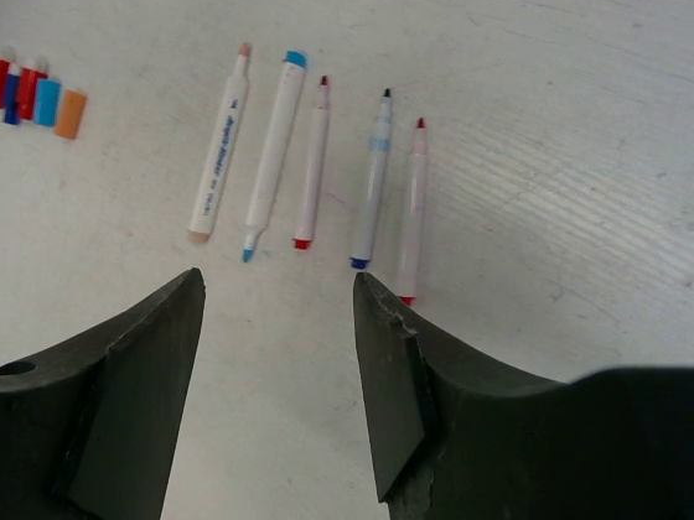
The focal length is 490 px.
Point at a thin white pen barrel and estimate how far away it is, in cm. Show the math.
Position in the image: (317, 136)
Edge pixels: (303, 240), (326, 87)
Size in pixels = √((326 - 303)² + (240 - 87)²) = 155 px
Physical size ≈ 7.9 cm
Distance from the camera = focal length × physical size / size in pixels = 490 × 7.9 / 155 = 25.0 cm
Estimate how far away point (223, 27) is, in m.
0.274
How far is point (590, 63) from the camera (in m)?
0.203
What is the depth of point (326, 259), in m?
0.249
